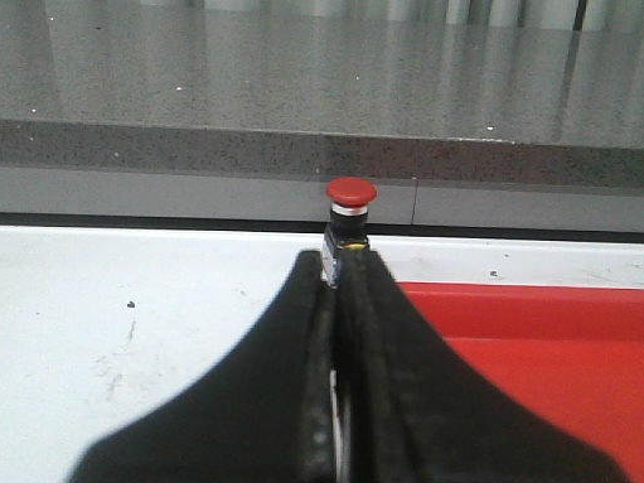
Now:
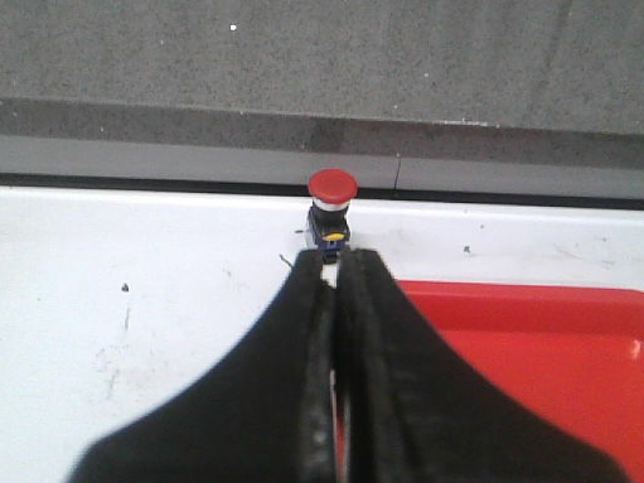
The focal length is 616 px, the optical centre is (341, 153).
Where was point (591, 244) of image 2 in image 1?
[624, 269]
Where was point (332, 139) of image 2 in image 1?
[347, 161]
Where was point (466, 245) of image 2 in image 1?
[493, 270]
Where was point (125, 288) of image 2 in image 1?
[131, 304]
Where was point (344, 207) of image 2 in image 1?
[364, 212]
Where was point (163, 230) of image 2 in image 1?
[172, 257]
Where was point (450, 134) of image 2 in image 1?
[466, 153]
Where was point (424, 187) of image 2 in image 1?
[442, 220]
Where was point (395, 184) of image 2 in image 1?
[412, 219]
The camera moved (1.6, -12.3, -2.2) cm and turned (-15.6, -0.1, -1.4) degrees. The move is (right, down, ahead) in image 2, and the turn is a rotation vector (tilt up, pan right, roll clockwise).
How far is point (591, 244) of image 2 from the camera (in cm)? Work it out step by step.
Same point in image 1: (624, 269)
Lens distortion: small
Without the rotation = (624, 269) rotated by (15.6, 0.1, 1.4) degrees = (620, 107)
Shift in y = 107 - 244 = -137 px
Pixels from centre = 107 - 153 = -46 px
Depth = (focal length × move down - pixels from centre × move ahead) / shift = (616 × (-12.3) - (-46) × (-2.2)) / (-137) = (-7576.8 - 101.2) / (-137) = -7678 / (-137) = 56.0 cm
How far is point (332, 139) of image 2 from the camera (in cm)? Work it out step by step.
Same point in image 1: (347, 161)
Lens distortion: small
Without the rotation = (347, 161) rotated by (15.6, 0.1, 1.4) degrees = (350, -10)
Shift in y = -10 - 139 = -149 px
Pixels from centre = -10 - 153 = -163 px
Depth = (focal length × move down - pixels from centre × move ahead) / shift = (616 × (-12.3) - (-163) × (-2.2)) / (-149) = (-7576.8 - 358.6) / (-149) = -7935.4 / (-149) = 53.3 cm
